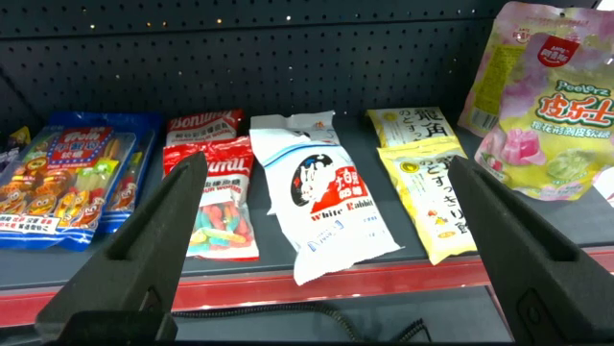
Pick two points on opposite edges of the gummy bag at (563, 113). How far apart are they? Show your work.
True size: about 19.0 cm
Edge pixels: (528, 195), (592, 48)
Apparent size = sqrt((592 - 528)^2 + (195 - 48)^2) = 160 px
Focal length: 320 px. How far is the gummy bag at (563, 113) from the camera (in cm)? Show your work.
Depth = focal length * true size / apparent size = 320 * 19.0 / 160 = 38.0 cm
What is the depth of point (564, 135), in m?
0.377
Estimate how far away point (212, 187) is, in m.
0.394
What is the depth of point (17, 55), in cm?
42.5
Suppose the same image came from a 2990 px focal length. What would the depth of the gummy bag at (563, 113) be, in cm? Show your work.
Depth = focal length * true size / apparent size = 2990 * 19.0 / 160 = 355.1 cm
